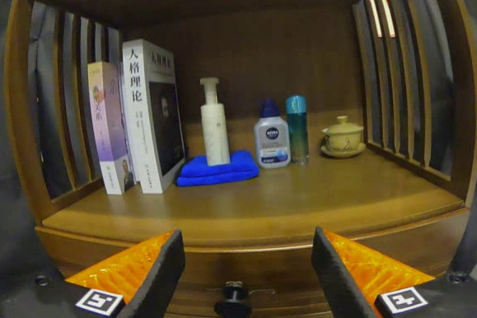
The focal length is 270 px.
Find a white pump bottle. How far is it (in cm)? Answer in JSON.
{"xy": [214, 123], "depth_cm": 47.3}
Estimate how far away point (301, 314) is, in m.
0.236
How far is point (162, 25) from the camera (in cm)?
55.7
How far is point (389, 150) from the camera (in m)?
0.443
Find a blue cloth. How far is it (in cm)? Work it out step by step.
Position in the image: (240, 169)
Edges: (180, 173), (254, 163)
Span in pixels = √((254 - 180)² + (173 - 163)²) = 75 px
True span ≈ 12.2 cm
Depth = focal length × true span / span in pixels = 270 × 12.2 / 75 = 43.9 cm
